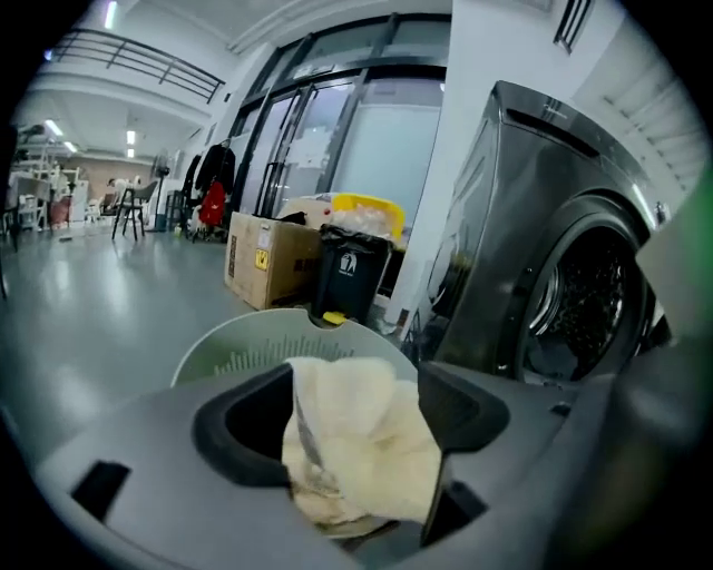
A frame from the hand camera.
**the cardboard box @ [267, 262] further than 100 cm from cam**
no

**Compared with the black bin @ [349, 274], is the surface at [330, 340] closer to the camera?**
yes

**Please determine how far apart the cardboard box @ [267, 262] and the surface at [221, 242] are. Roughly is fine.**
214 cm

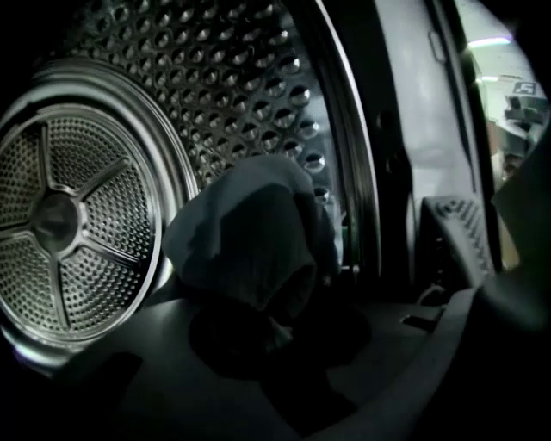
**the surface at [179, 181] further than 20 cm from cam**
yes

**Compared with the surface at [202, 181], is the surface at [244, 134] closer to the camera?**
yes

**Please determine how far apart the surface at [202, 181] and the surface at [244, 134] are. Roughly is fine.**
15 cm

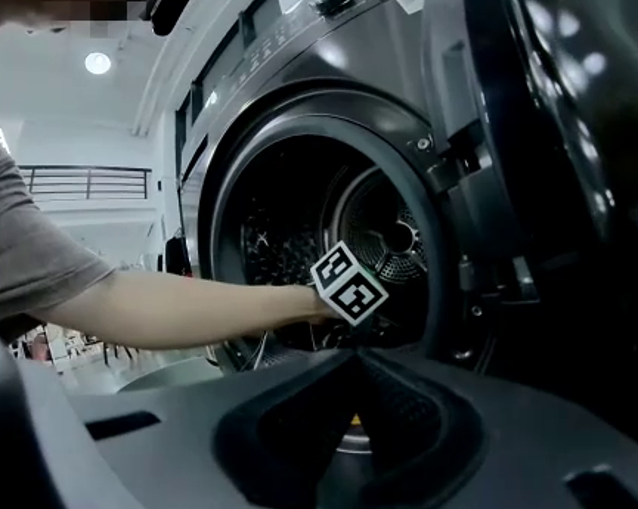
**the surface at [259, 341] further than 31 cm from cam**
yes

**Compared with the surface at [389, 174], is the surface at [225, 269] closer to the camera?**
no

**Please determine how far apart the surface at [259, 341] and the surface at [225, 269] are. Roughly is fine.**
15 cm

